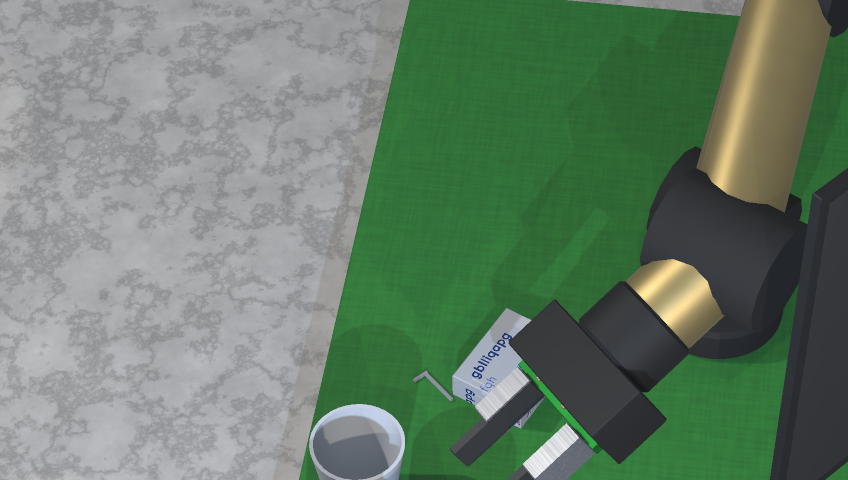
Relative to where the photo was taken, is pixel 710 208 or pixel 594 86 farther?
pixel 594 86

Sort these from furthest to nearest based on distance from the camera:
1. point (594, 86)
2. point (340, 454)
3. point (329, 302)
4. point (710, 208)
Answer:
point (329, 302)
point (594, 86)
point (340, 454)
point (710, 208)

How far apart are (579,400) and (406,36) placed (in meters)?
0.647

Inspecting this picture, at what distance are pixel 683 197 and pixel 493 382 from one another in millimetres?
314

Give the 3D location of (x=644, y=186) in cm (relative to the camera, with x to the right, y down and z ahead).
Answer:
(19.7, -4.8, 212.9)

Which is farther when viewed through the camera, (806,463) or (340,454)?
(340,454)

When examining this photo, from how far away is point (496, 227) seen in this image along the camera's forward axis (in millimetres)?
2103

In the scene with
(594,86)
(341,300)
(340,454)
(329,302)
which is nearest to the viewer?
(340,454)

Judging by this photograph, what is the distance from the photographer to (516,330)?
199.4 cm

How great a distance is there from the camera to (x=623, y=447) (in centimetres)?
171.1

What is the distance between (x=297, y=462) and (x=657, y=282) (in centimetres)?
117.3

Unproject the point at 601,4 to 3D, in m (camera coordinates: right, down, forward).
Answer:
(0.170, -0.226, 2.280)

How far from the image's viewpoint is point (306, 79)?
3.223 meters

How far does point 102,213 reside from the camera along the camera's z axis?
10.097 ft

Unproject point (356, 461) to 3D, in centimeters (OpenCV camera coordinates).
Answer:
(-5.5, 17.9, 192.2)

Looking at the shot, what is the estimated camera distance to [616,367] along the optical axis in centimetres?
170.4

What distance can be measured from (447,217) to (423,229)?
25mm

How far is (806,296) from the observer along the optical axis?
1556 mm

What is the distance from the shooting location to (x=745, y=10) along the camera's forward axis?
1.792 m

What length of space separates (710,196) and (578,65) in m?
0.534

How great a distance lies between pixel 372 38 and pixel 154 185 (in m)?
0.385

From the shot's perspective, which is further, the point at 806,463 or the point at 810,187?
the point at 810,187

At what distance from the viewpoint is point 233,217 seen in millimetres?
3067
